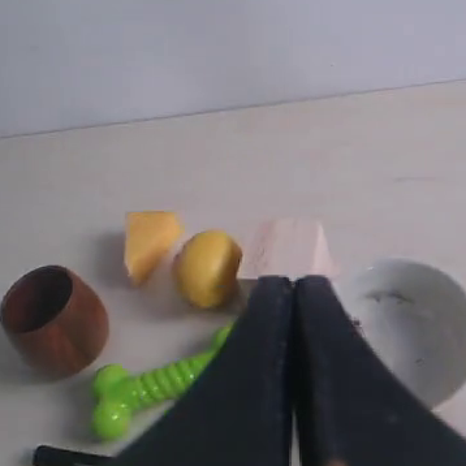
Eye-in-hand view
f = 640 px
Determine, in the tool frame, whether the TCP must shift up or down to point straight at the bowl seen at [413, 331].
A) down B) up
A
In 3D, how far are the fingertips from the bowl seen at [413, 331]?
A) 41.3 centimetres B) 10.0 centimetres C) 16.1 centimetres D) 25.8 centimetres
A
